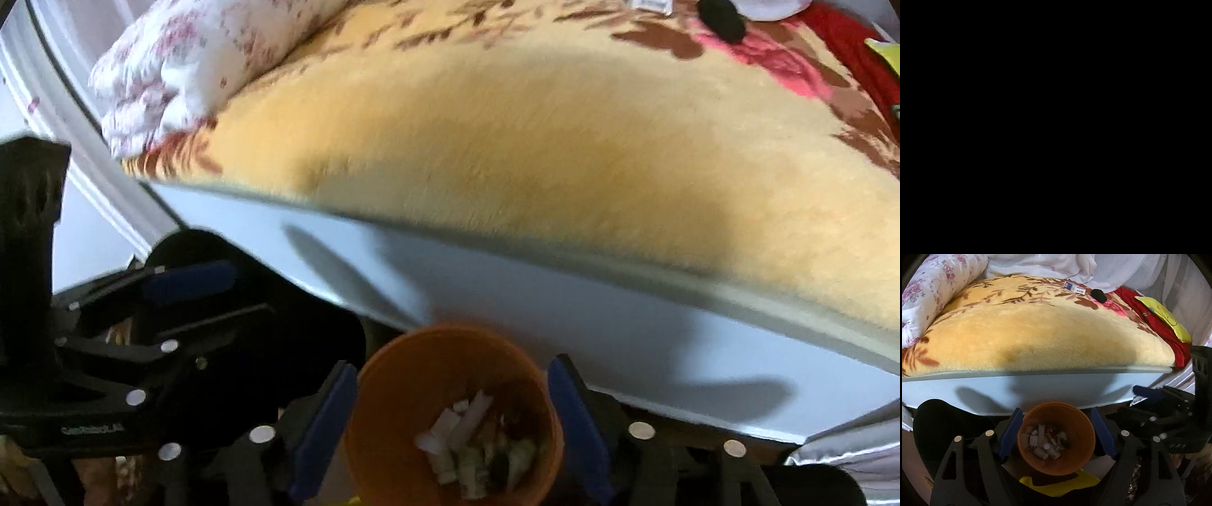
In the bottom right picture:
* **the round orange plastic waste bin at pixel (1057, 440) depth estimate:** 20.4in
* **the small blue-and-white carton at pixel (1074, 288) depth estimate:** 14.9in
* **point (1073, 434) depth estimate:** 19.2in
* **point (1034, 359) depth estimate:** 7.3in
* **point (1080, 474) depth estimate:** 14.6in
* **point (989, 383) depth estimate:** 10.3in
